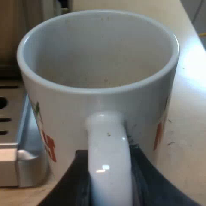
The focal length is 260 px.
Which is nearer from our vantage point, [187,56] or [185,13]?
[187,56]

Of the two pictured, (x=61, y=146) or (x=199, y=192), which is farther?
(x=199, y=192)

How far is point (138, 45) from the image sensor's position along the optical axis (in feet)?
0.540

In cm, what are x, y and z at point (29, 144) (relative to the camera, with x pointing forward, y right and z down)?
(26.1, -7.2, 4.1)

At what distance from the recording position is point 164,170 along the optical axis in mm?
310

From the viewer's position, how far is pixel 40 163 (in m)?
0.265

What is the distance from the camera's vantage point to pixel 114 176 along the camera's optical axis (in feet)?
0.293

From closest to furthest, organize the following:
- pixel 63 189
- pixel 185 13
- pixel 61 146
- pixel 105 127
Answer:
pixel 63 189 < pixel 105 127 < pixel 61 146 < pixel 185 13

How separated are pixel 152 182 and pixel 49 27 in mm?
110

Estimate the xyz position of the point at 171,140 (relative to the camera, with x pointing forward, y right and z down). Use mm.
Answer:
(341, 89, 48)

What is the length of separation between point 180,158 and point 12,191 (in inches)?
7.83

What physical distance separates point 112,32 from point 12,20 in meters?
0.161

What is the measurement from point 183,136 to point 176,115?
3.7 centimetres

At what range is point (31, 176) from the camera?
0.268 m

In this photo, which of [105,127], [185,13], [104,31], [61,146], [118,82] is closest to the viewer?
[105,127]

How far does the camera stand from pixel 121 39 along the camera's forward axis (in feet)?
0.549

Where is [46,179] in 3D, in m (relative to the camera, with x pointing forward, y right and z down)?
(0.294, -0.064, 0.085)

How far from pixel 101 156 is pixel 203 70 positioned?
39.5 cm

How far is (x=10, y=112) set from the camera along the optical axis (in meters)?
0.283

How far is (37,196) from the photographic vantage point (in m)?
0.281

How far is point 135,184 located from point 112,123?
0.098 feet

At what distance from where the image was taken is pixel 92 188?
0.291 feet
